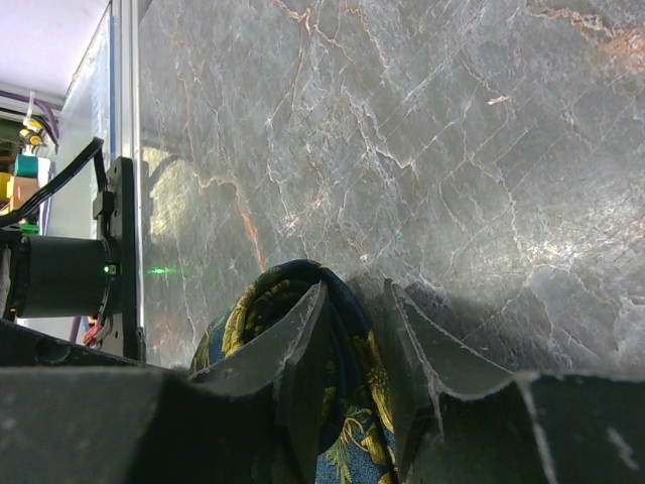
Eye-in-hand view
[INFO] pixel x=509, y=223 depth value: 12.2 cm
[INFO] pixel x=513, y=42 depth value: 12.5 cm
[INFO] pixel x=386, y=458 depth value: 13.9 cm
[INFO] pixel x=628, y=264 depth value: 9.7 cm
[INFO] pixel x=626, y=94 depth value: 10.1 cm
[INFO] pixel x=534, y=53 depth value: 12.0 cm
[INFO] depth reading for pixel x=366, y=215: 16.7 cm
[INFO] pixel x=509, y=223 distance from pixel x=534, y=53: 4.9 cm
